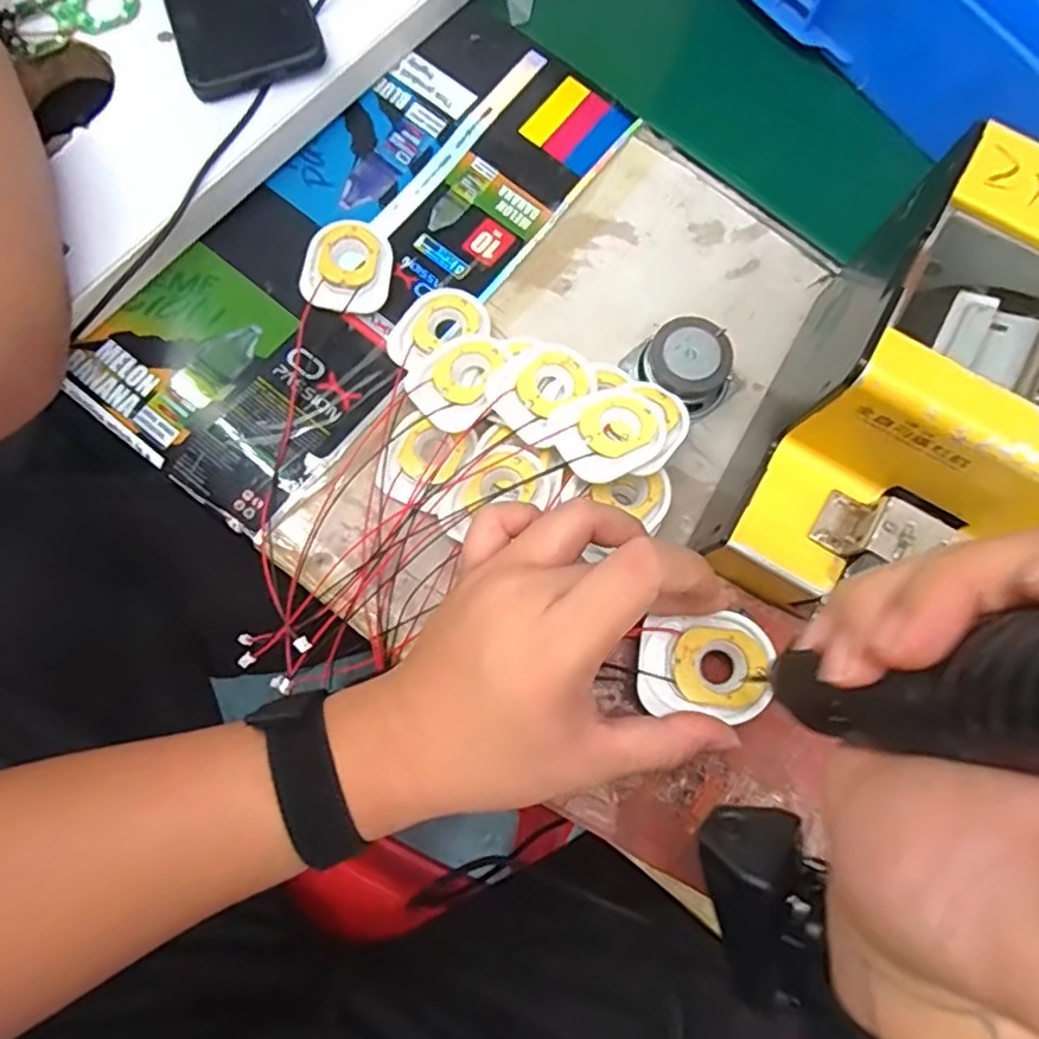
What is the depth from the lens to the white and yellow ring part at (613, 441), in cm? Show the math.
Opposite edges: (560, 457), (658, 408)
Physical size across the view ~ 5.6 cm
Size in pixels = sqrt((658 - 560)**2 + (457 - 408)**2) = 110 px
Focal length ~ 670 px
Depth = focal length * physical size / size in pixels = 670 * 5.6 / 110 = 34.1 cm
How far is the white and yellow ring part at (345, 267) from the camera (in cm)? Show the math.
Opposite edges: (345, 220), (345, 313)
Physical size across the view ~ 5.4 cm
Size in pixels = 313 - 220 = 93 px
Depth = focal length * physical size / size in pixels = 670 * 5.4 / 93 = 38.9 cm
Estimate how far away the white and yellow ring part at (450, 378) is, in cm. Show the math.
Opposite edges: (423, 415), (500, 344)
Physical size across the view ~ 5.7 cm
Size in pixels = sqrt((500 - 423)**2 + (415 - 344)**2) = 105 px
Depth = focal length * physical size / size in pixels = 670 * 5.7 / 105 = 36.4 cm
